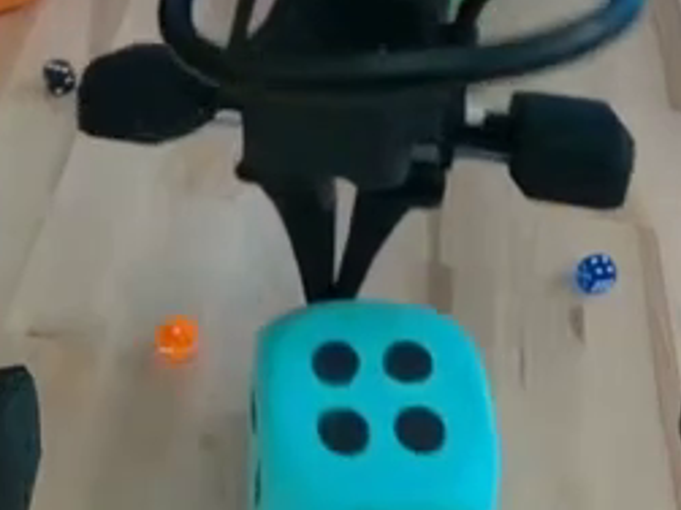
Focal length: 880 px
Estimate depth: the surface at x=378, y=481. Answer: 10.3 in or so.
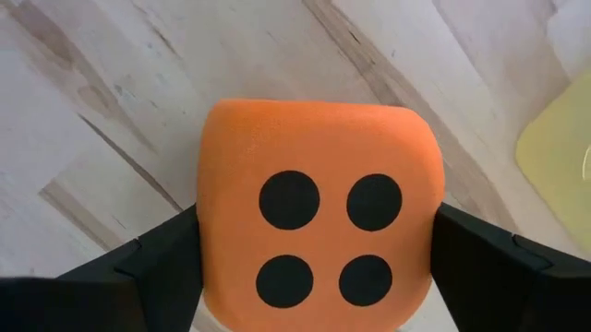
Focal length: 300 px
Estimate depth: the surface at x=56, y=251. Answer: 6.1 in or so.
